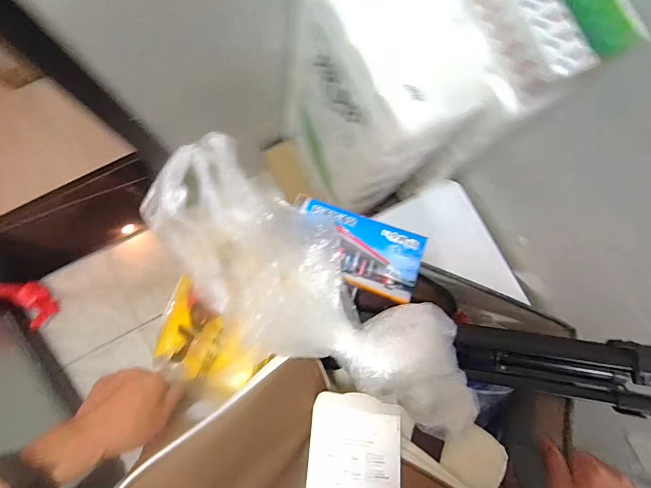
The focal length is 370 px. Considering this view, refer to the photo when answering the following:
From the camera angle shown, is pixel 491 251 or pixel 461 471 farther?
pixel 491 251

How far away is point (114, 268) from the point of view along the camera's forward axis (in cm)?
130.2

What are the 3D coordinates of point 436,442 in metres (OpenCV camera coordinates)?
(0.126, 0.228, 0.433)

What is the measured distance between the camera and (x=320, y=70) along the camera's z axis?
0.652m

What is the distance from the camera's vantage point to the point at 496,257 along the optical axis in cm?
103.3

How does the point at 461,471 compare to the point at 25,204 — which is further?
the point at 25,204

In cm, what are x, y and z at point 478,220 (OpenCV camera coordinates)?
(41.8, -6.4, 103.9)

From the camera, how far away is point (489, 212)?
1070 millimetres

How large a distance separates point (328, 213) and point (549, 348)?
12.96 inches

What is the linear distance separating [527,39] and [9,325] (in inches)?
59.06

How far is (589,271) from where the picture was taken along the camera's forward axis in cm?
84.4

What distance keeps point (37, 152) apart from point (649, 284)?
1.770 m

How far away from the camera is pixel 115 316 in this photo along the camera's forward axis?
1.275 metres

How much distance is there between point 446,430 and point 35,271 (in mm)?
1369

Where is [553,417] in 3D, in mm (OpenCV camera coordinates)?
(294, 224, 494)

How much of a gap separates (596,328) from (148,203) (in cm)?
96.1

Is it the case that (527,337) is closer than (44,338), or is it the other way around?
(527,337)

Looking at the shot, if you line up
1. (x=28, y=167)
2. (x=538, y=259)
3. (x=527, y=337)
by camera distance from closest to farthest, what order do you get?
(x=527, y=337) < (x=538, y=259) < (x=28, y=167)

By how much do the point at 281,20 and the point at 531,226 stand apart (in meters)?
0.762

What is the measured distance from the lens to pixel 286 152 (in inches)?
44.02

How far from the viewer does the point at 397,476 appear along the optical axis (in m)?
0.416

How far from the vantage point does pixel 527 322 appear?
1.837 ft

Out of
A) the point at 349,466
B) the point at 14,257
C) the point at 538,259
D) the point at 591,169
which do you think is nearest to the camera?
the point at 349,466
